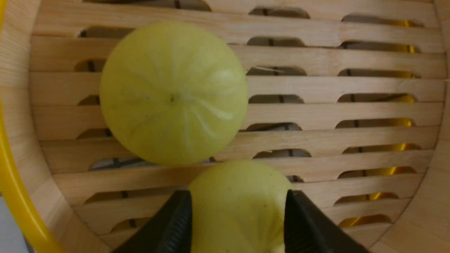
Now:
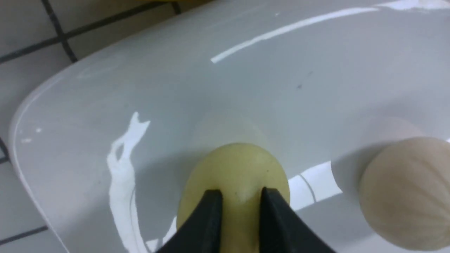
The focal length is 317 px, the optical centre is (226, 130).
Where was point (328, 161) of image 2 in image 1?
out of view
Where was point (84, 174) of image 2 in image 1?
out of view
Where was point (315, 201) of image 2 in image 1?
out of view
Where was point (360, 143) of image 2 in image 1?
out of view
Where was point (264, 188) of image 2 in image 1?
on the gripper
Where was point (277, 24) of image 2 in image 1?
out of view
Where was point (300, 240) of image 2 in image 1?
on the gripper
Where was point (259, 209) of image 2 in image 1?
on the gripper
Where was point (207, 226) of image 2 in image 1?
on the gripper
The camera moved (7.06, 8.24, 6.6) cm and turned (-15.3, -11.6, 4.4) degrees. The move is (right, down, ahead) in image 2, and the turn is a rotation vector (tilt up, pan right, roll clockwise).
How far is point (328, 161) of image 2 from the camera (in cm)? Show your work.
Same point in image 1: out of view, so can't triangulate
Depth ≈ 15.8 cm
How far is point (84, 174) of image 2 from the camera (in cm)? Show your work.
Same point in image 1: out of view, so can't triangulate
Depth ≈ 14.2 cm
